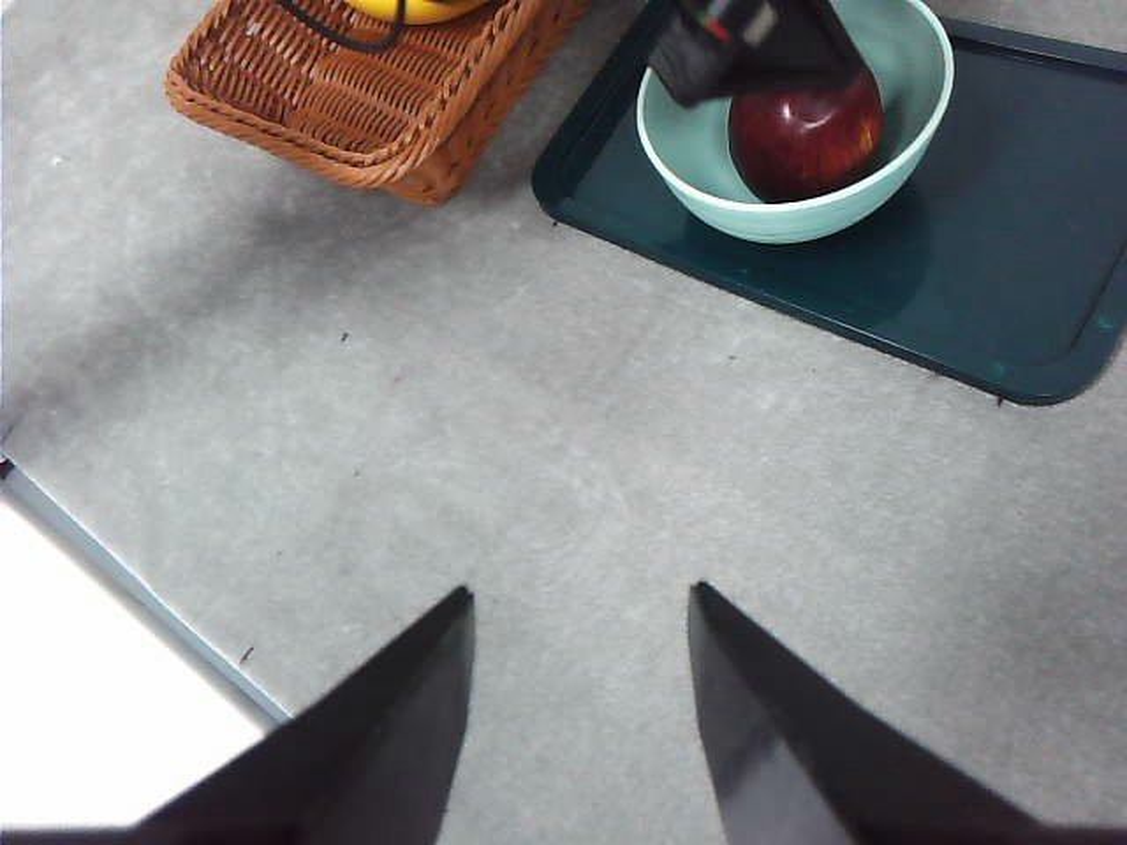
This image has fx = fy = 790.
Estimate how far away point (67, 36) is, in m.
0.593
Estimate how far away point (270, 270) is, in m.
0.438
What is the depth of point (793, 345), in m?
0.335
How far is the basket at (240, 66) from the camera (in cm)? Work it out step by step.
Actual size ≈ 17.9 cm
Edge pixels: (171, 102), (513, 102)
Size in the image = 513 − 171 = 342 px
Depth = focal length × actual size / size in the image = 790 × 17.9 / 342 = 41.3 cm
